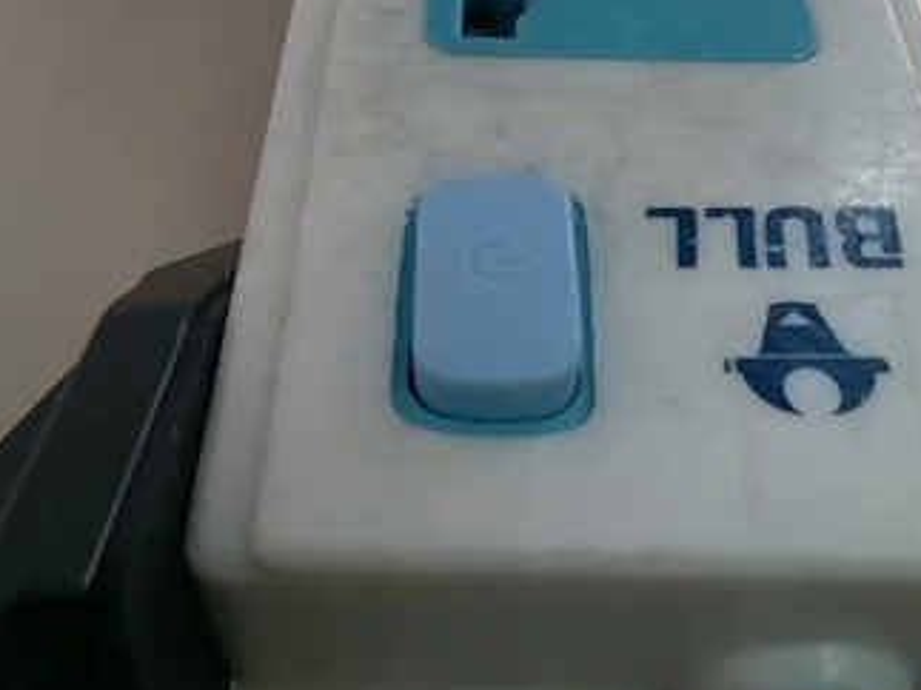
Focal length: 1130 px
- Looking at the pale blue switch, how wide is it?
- It's about 1.1 cm across.
